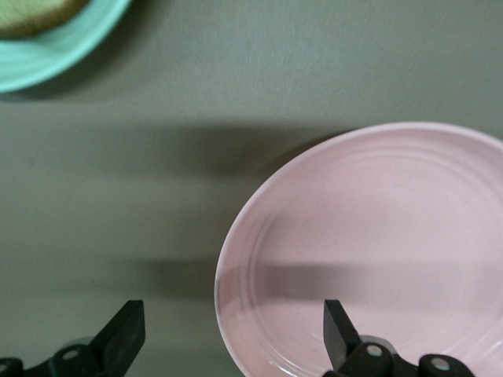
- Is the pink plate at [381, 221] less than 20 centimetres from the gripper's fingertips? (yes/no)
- yes
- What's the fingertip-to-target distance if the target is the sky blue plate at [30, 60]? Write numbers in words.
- sixteen centimetres
